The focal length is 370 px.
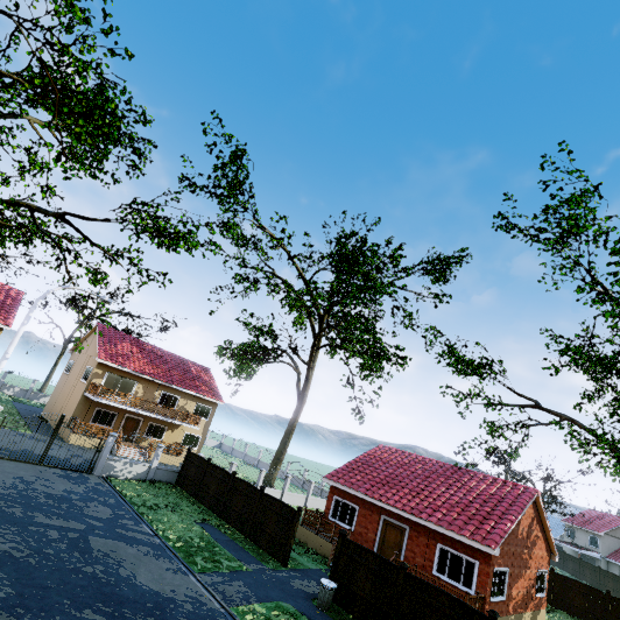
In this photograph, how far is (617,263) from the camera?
26.9 feet

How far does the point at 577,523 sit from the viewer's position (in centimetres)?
6274

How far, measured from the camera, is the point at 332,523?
21459 mm

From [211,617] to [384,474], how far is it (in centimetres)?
1519

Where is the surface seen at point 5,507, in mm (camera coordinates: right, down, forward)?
(-11665, 7544, 13593)

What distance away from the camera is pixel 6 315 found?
2733 centimetres

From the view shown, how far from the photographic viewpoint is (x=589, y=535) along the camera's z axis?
6024 centimetres

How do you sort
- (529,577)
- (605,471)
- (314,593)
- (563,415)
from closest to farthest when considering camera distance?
(605,471)
(314,593)
(529,577)
(563,415)

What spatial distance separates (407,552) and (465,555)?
3074 mm

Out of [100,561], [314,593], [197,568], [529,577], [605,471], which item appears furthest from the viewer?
[529,577]

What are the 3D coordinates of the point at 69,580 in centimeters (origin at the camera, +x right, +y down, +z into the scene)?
(-706, 792, 1051)

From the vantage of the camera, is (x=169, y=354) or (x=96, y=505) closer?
(x=96, y=505)

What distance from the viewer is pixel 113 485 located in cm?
2128

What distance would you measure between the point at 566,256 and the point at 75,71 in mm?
21861

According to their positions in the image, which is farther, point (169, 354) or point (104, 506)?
point (169, 354)

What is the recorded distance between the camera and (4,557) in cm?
1047

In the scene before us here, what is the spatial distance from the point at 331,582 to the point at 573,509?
91.3 metres

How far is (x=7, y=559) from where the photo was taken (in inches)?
410

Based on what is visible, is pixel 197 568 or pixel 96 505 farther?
pixel 96 505

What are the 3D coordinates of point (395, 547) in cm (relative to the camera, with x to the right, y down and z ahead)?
(460, 1297, 2068)

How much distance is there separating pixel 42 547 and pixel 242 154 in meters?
28.8

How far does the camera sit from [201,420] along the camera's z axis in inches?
1369

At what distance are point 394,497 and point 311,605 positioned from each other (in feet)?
28.8
